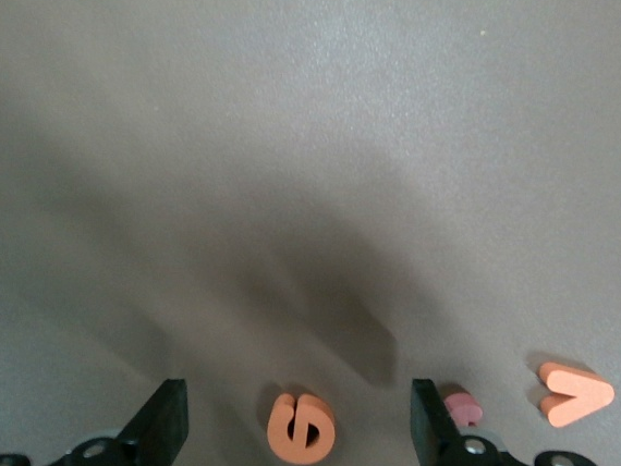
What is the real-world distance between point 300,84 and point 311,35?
1.6 centimetres

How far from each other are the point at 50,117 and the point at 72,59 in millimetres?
21

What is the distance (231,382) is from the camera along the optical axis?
0.162 metres

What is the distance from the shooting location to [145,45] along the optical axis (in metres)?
0.143

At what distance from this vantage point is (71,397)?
0.167 metres

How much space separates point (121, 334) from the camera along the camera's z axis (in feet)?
0.529

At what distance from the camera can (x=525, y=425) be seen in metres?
0.158

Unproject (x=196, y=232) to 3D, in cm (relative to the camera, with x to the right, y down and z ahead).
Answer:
(-4.1, 0.0, 15.3)

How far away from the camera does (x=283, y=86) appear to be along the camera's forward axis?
0.142 meters

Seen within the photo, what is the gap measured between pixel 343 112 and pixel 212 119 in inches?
1.76

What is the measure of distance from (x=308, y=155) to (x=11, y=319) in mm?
129

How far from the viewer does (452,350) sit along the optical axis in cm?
15.4

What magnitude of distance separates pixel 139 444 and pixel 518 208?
0.457 feet

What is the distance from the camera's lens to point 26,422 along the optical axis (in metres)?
0.170

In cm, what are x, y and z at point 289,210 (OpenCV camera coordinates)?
(-0.7, -0.8, 14.9)

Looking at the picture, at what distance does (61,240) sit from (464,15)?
0.160 m

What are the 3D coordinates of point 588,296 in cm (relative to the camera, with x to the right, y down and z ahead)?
(10.1, 2.3, 14.8)

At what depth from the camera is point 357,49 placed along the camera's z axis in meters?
0.139
